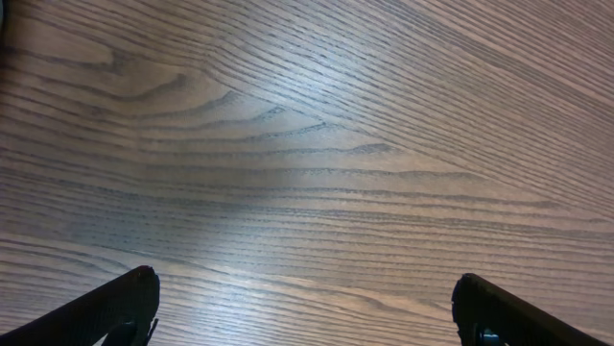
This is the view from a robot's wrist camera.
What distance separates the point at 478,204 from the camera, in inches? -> The camera is 10.4 inches from the point at 478,204.
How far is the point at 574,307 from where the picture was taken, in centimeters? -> 33.4 centimeters from the camera.
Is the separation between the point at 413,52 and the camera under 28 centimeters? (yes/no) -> Yes.
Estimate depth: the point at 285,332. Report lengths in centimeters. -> The point at 285,332 sits about 25.2 centimeters away.
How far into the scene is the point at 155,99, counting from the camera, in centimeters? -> The camera is 18.5 centimeters from the point at 155,99.
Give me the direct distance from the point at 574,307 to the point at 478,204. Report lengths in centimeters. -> Estimated: 19.8 centimeters.
